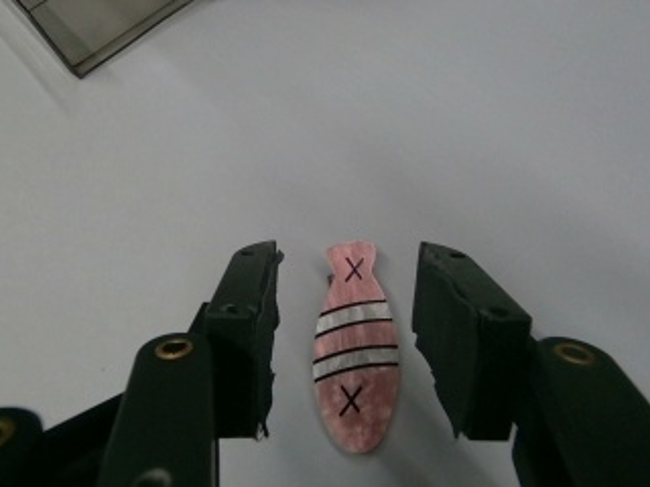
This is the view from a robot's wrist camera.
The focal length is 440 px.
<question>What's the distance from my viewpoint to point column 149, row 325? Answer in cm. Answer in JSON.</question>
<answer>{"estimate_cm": 13.0}</answer>
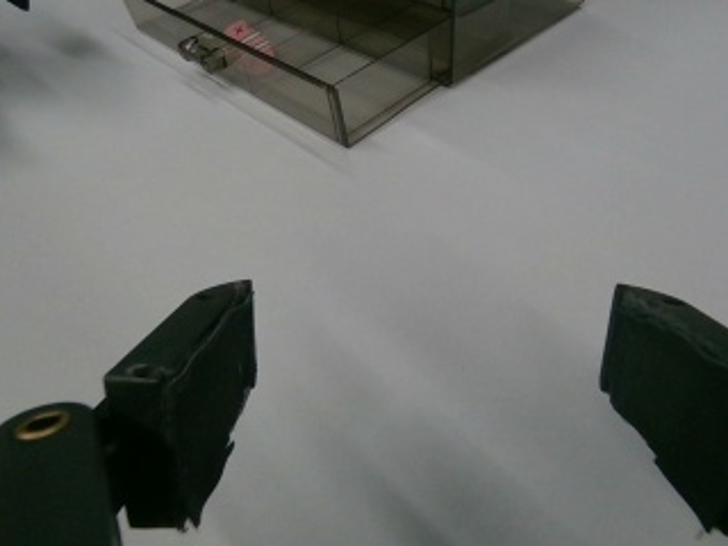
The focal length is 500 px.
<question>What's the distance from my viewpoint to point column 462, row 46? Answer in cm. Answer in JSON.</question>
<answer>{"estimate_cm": 24.7}</answer>
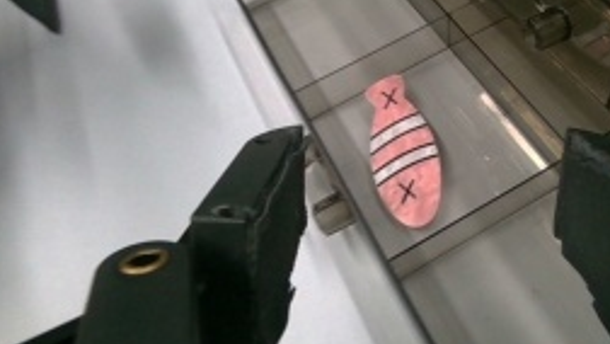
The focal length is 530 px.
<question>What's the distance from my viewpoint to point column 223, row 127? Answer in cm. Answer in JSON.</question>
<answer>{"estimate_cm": 21.3}</answer>
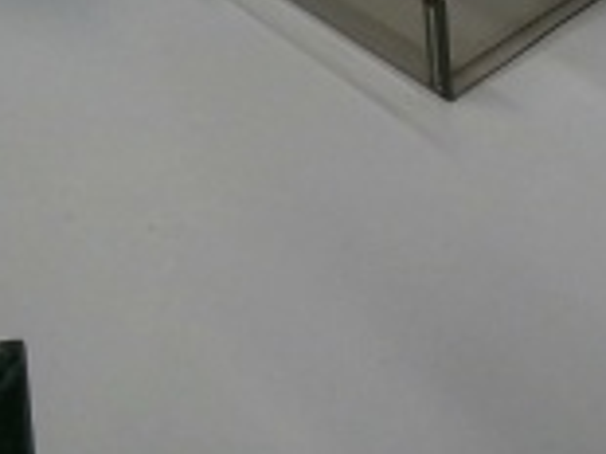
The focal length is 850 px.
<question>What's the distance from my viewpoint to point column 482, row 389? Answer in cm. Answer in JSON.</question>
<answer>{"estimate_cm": 16.5}</answer>
